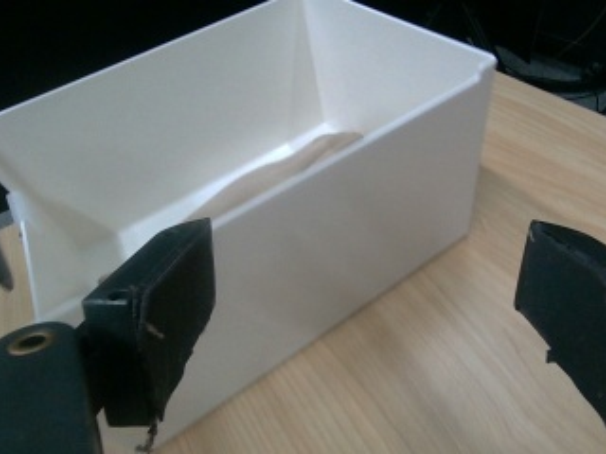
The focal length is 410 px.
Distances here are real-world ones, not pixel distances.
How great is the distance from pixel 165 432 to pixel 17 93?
0.87m

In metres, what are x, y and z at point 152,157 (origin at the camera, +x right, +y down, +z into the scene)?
(-0.134, -0.062, 0.374)

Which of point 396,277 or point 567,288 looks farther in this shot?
point 396,277

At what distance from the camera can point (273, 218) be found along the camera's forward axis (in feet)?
0.64

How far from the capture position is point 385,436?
0.787 ft

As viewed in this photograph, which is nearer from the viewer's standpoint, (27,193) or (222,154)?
(27,193)

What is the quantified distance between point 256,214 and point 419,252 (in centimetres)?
15.1

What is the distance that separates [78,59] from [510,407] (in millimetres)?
984

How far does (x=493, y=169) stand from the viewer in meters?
0.36

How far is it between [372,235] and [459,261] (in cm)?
10.0

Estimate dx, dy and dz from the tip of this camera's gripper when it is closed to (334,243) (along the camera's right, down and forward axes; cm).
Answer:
(0.3, 0.3, 12.0)

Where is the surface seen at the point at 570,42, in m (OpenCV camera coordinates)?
(0.858, -0.591, 1.261)

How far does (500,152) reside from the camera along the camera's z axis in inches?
14.76

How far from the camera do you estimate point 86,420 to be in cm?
4.8

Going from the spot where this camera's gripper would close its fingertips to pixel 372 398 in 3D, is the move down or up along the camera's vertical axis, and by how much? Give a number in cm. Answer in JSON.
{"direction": "down", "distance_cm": 10.1}

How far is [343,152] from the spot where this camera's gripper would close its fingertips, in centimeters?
9.4

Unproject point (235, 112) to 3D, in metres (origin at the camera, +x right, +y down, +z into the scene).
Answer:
(-0.063, -0.108, 0.391)

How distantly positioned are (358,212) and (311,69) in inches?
9.05

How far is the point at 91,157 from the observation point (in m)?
0.35

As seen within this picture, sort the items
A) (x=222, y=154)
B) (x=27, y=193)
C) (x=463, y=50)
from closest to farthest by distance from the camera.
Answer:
(x=463, y=50)
(x=27, y=193)
(x=222, y=154)

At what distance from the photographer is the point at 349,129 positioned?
0.41 metres

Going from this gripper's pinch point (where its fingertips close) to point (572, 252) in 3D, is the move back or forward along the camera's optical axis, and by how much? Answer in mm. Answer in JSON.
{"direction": "back", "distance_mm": 37}

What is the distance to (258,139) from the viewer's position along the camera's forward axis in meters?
0.42

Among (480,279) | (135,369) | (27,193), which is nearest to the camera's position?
(135,369)

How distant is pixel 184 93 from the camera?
357 mm

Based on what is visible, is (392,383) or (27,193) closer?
(392,383)

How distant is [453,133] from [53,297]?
0.849 ft
